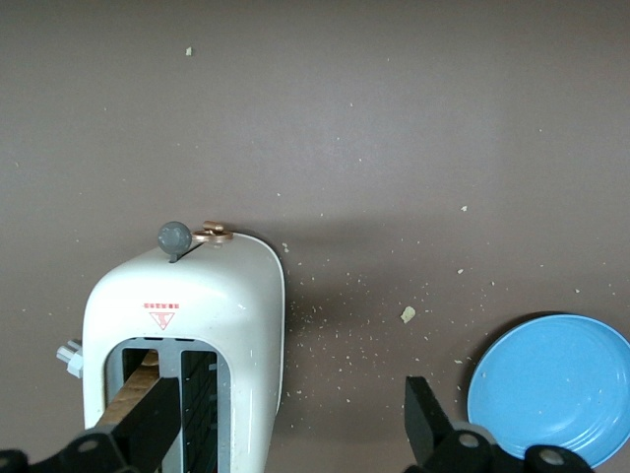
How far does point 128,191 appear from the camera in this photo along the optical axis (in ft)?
1.332

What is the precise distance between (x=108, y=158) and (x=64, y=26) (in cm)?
13.4

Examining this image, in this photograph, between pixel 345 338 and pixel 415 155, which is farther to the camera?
pixel 345 338

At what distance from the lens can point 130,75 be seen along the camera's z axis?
38.8 centimetres

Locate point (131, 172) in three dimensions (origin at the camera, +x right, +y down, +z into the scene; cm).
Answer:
(-19.9, -7.2, 40.3)

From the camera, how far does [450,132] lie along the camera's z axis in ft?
1.315

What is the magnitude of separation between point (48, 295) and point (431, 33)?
19.63 inches

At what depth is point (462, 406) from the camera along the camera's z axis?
1.468 feet

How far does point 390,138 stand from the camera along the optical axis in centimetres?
40.1

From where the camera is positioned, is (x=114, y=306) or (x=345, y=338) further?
(x=345, y=338)

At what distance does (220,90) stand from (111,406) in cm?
30.2

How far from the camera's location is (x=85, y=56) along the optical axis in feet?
1.261

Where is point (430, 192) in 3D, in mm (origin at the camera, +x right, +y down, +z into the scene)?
(121, -52, 410)

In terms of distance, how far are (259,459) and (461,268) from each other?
0.917 feet

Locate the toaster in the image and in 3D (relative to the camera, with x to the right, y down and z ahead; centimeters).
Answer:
[226, 325], at (-6.2, 5.8, 26.0)

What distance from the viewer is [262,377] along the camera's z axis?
0.914 feet

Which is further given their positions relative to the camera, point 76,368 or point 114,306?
point 76,368

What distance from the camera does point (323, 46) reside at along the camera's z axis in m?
0.386
